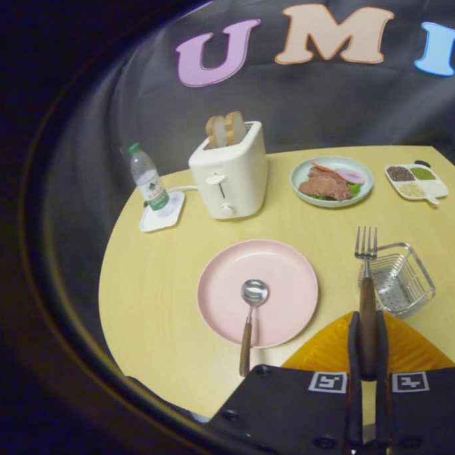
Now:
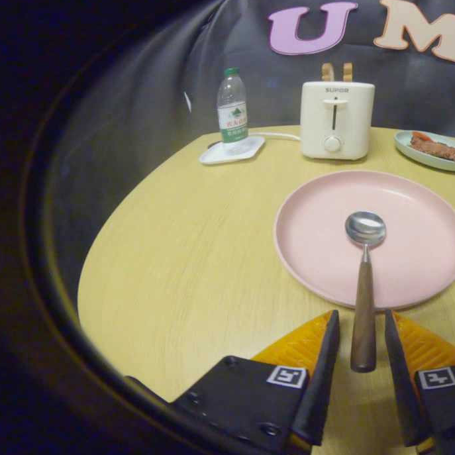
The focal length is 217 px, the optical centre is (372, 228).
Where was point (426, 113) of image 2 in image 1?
[337, 125]
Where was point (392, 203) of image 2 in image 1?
[272, 268]
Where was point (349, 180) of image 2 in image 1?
[240, 249]
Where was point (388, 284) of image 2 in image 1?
[267, 333]
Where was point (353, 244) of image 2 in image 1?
[246, 305]
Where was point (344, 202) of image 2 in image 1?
[239, 270]
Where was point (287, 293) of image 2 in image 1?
[218, 340]
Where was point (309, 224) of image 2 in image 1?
[219, 293]
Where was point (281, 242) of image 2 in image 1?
[205, 312]
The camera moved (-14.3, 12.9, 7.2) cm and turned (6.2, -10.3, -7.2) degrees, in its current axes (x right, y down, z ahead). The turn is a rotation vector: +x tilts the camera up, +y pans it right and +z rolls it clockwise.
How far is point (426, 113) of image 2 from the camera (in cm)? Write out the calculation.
In image 1: (337, 125)
Lens distortion: too large to triangulate
Estimated depth ≈ 67.3 cm
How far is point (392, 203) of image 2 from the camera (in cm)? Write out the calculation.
In image 1: (272, 268)
Lens distortion: too large to triangulate
Estimated depth ≈ 28.3 cm
